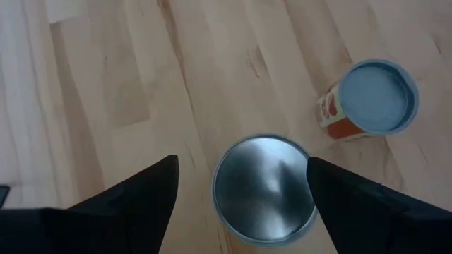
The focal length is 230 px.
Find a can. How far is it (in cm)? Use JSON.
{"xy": [368, 105], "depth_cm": 19.3}
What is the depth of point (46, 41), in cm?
26.8
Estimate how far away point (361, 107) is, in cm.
19.2
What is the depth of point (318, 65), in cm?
25.2
